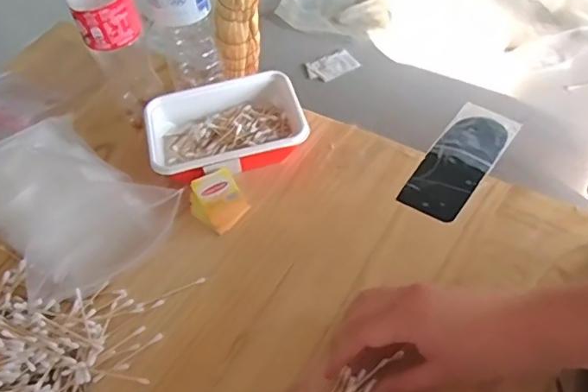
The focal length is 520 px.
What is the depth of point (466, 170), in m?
0.543
